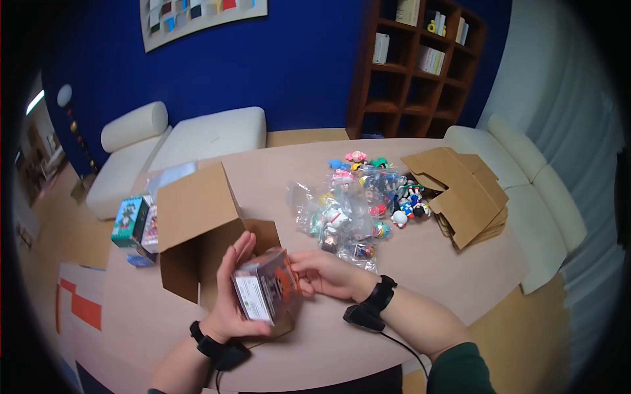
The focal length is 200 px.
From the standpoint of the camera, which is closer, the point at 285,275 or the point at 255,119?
the point at 285,275

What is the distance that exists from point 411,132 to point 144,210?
202.3cm

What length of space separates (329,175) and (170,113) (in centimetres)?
207.7

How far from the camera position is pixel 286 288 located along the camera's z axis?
27.4cm

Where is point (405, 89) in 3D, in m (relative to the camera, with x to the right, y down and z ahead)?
(0.750, -0.984, 1.497)

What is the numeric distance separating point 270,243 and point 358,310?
0.190 m

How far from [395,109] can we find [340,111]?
0.549m

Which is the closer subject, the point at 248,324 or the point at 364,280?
the point at 248,324

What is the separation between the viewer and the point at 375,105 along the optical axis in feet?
5.219

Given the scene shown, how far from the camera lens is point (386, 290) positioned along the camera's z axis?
0.296 meters

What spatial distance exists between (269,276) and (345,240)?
0.665ft

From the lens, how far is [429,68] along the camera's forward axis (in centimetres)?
136.7

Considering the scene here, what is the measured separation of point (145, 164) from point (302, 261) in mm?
1730

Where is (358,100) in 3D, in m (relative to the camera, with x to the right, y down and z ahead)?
(0.324, -0.849, 1.578)

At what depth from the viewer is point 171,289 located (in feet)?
0.789

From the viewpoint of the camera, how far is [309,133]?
76.94 inches

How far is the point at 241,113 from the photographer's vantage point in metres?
1.559

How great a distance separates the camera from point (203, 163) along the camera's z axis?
55.2 cm

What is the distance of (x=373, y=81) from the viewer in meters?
1.440

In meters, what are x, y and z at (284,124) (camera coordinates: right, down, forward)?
(-0.366, -0.735, 1.878)

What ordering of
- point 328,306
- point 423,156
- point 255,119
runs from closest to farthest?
1. point 328,306
2. point 423,156
3. point 255,119

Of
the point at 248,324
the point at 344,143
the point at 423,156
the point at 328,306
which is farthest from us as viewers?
the point at 344,143

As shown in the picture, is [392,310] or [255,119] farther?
[255,119]
